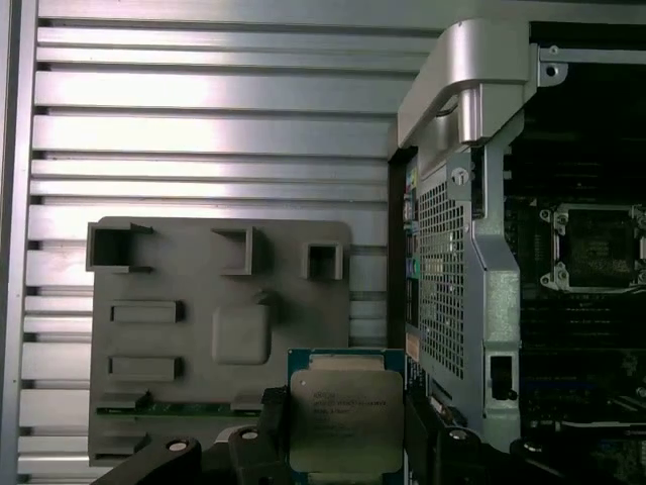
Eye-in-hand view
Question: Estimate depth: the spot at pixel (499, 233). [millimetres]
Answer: 198mm.

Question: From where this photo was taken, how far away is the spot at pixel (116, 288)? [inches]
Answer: 13in.

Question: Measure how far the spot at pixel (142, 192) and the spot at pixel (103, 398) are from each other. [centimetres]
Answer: 18cm.

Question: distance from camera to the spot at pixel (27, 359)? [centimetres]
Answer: 34cm.

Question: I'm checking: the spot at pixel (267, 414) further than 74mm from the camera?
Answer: Yes.

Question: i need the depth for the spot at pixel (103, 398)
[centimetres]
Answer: 33cm.

